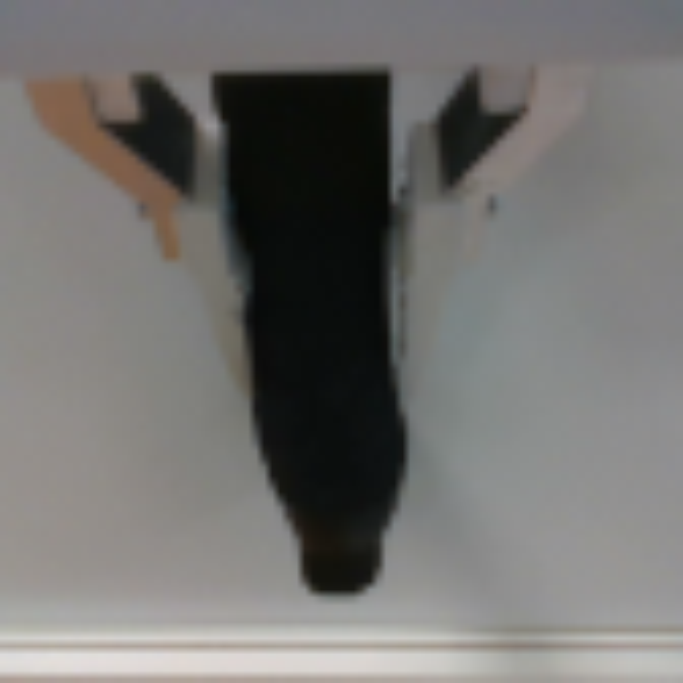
What's the z-distance of point (622, 256) from the camera? Use a full sentence.
In this image, the depth of point (622, 256) is roughly 21.7 cm.
i need the depth for point (191, 329)
Tell me briefly.
From the lens, point (191, 329) is about 23.8 cm away.
Please report the distance between the lens and point (565, 565). Tell me briefly.
From the lens, point (565, 565) is about 27.9 cm away.
Tell me the distance from the camera to point (101, 435). Tell me briefly.
Looking through the camera, point (101, 435) is about 26.2 cm away.
Depth reading at point (605, 247)? Use a full sentence.
In this image, the depth of point (605, 247) is roughly 21.6 cm.
Kindly provide the distance between point (565, 565) and point (191, 329). Tell me briefly.
As the crow flies, point (565, 565) to point (191, 329) is 14.3 cm.
depth from camera for point (426, 662)
Tell me briefly.
Measured from the camera, point (426, 662) is 29.8 cm away.
What's the distance to point (508, 630) from the camera position? Tell me briefly.
Point (508, 630) sits 29.5 cm from the camera.
